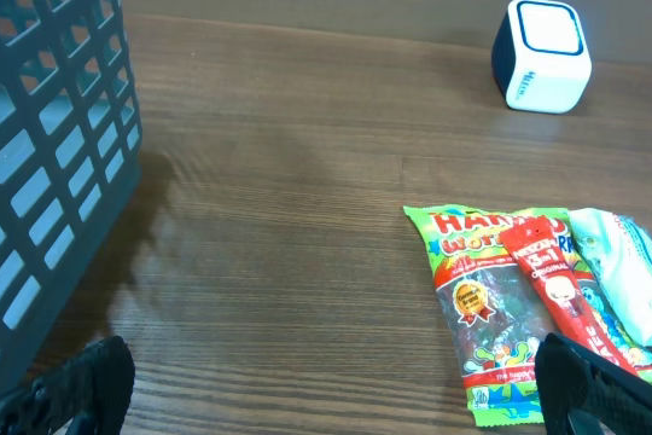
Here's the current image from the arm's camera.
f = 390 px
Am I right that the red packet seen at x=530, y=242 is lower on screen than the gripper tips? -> no
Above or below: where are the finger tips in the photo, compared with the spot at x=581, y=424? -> above
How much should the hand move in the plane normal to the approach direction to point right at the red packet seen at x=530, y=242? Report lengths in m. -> 0.137 metres to the right and 0.064 metres down
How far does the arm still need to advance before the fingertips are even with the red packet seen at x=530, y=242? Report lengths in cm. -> approx. 17.0 centimetres
